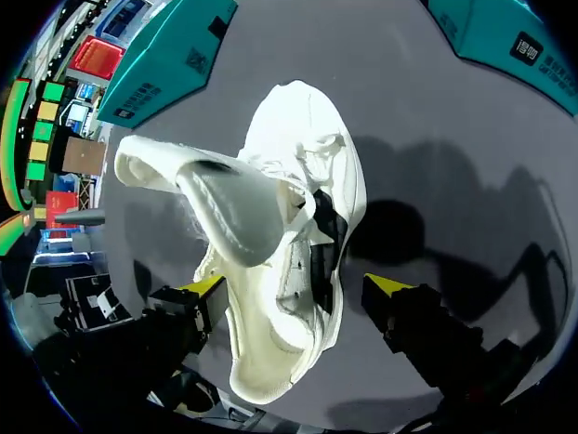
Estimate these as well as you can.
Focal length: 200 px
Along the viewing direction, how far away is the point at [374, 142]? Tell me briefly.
Depth: 6.8 inches.

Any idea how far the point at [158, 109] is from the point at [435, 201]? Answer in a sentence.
It comes to 20.9 inches.

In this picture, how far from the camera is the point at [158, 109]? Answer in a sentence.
The depth is 13.0 inches.

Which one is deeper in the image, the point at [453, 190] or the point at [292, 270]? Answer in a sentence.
The more distant is the point at [453, 190].

